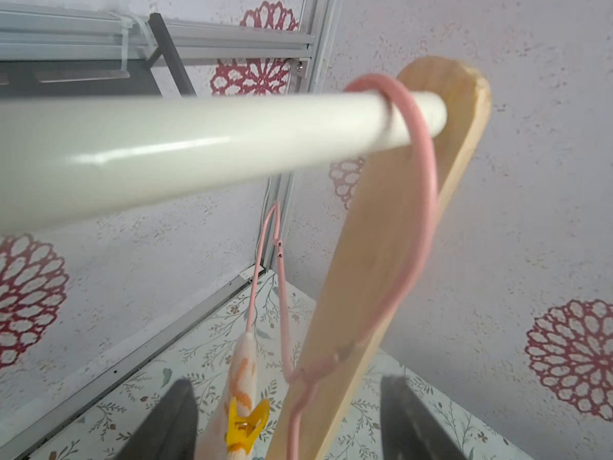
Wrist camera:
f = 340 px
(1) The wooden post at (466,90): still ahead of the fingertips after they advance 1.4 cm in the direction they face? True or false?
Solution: true
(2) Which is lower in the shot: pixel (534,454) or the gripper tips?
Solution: pixel (534,454)
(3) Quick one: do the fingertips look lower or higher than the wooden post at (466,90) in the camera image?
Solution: lower
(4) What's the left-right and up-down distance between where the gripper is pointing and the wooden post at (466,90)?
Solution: right 4.5 cm, then up 7.0 cm
